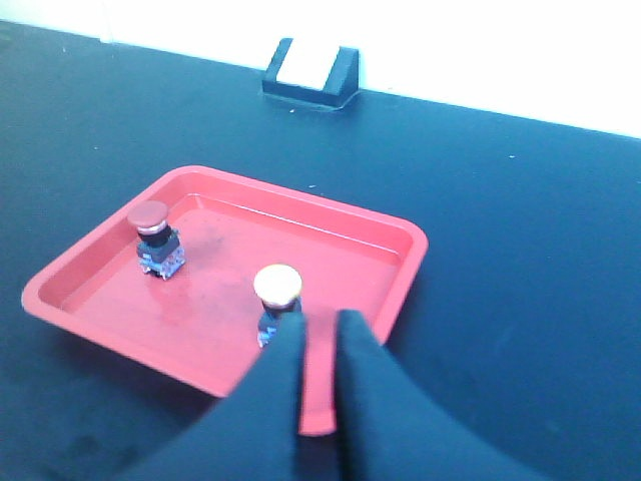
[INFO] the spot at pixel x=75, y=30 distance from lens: 110 cm.
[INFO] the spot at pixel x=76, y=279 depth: 50 cm.
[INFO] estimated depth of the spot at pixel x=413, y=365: 43 cm.
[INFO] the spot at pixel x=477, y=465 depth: 6 cm.
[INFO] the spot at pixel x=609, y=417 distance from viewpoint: 39 cm.
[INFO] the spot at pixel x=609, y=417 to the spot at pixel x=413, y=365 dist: 15 cm.
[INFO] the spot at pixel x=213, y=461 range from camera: 6 cm.
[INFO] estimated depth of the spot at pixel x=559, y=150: 70 cm.
